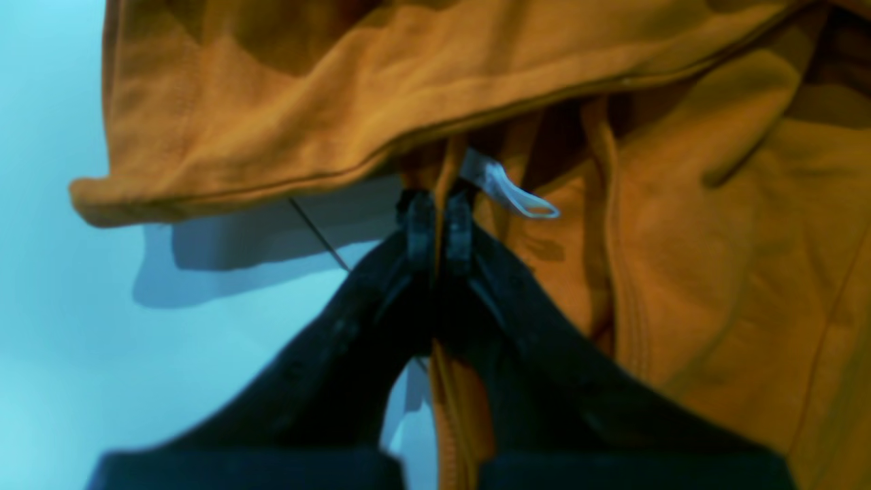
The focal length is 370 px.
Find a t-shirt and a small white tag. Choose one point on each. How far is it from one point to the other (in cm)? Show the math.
T-shirt: pixel (714, 272), depth ≈ 11.5 cm
Small white tag: pixel (507, 189), depth ≈ 11.6 cm
Gap across the image ≈ 7.0 cm
Depth gap = 11.6 - 11.5 = 0.1 cm
Straight-line distance = √(gap across the image² + depth gap²) = √(7.0² + 0.1²) = 7.0 cm
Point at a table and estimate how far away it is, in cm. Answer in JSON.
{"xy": [55, 305], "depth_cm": 13.2}
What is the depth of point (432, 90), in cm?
10.6
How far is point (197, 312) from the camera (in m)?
0.13
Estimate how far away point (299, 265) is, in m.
0.13
